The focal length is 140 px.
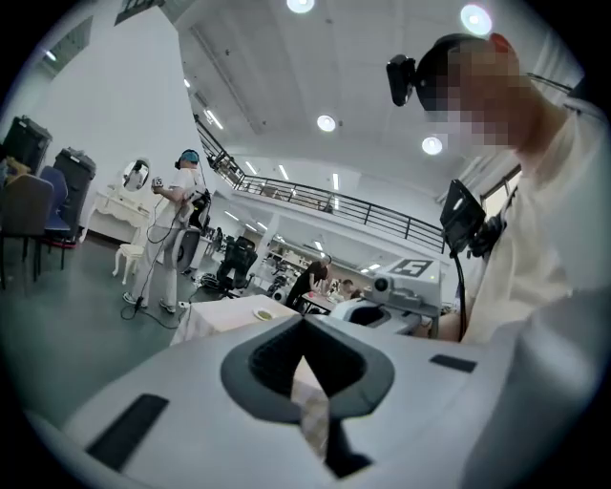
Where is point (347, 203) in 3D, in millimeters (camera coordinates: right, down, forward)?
(1356, -1255, 4286)

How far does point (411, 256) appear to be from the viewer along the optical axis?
3.35 meters

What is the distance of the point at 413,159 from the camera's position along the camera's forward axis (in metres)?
3.72

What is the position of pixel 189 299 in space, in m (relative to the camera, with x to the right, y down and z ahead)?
(-1.564, 0.761, 1.606)

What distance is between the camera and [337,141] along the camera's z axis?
4412mm

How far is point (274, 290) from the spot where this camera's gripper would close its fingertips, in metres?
3.59

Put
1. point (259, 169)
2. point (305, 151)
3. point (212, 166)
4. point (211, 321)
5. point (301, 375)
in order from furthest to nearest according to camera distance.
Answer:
point (259, 169) > point (305, 151) > point (212, 166) > point (211, 321) > point (301, 375)

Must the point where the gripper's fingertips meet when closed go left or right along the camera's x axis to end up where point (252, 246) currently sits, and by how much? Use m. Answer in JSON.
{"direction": "left", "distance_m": 0.799}

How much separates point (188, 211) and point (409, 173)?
5809 millimetres

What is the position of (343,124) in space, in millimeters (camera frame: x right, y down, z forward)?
(1296, -3901, 3811)

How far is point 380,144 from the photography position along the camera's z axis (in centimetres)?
395.7

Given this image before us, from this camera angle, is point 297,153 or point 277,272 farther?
point 297,153

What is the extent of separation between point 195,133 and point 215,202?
3.39 meters

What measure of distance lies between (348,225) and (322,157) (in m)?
3.13

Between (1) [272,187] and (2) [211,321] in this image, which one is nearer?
(2) [211,321]

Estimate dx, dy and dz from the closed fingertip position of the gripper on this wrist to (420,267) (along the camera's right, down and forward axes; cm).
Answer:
(15.1, -2.1, 5.3)

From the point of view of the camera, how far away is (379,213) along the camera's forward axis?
3941mm

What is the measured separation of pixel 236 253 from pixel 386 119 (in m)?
5.33

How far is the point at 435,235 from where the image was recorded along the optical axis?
132.40 inches

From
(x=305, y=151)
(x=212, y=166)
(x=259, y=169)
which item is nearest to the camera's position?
(x=212, y=166)

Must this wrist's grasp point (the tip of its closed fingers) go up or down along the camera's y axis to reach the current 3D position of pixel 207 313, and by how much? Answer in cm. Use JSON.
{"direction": "down", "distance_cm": 23.1}

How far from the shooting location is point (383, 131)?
3495 mm

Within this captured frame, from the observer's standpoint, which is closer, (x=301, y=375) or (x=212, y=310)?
(x=301, y=375)

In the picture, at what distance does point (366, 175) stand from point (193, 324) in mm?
5755

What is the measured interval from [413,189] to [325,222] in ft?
10.94

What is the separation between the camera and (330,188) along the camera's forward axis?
675.7 centimetres

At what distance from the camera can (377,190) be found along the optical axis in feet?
14.65
